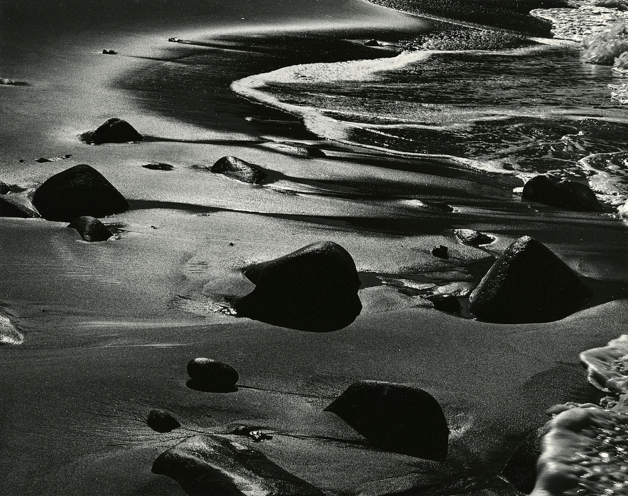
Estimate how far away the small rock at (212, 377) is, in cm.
204.7
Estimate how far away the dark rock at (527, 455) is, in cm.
181.6
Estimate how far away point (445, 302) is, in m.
2.664
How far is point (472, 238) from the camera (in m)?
3.359
